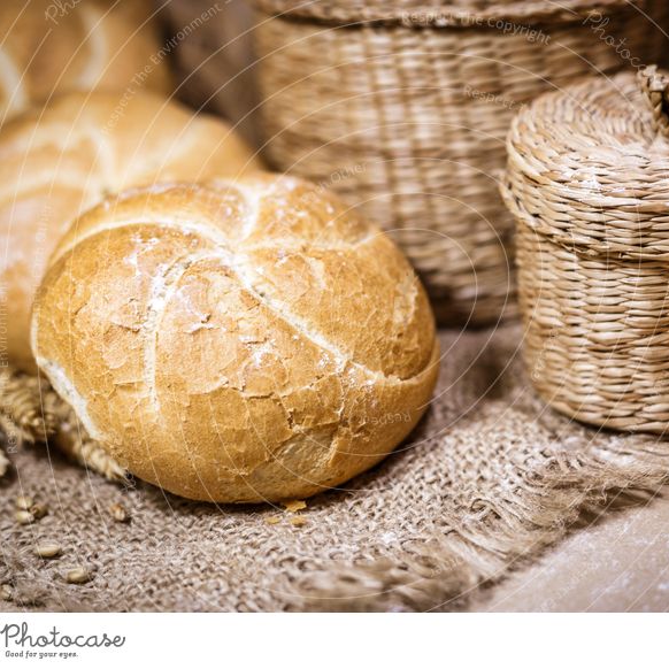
Looking at this photo, what's the depth of the crusty bread roll located at (238, 338)? In inches, please. Number only.
=> 15.1
Which is the more faraway one, the woven basket lid located at (658, 166) or pixel (133, 25)?
=> pixel (133, 25)
Is the wicker basket located at (661, 248) more distant from the camera than 7.5in?
=> Yes
What's the z-distance of pixel (95, 493) from the camera? In inches, please. Number only.
=> 16.6
how far away is pixel (422, 330) from the camera in this shot
In inches, please. Number only.
=> 16.5
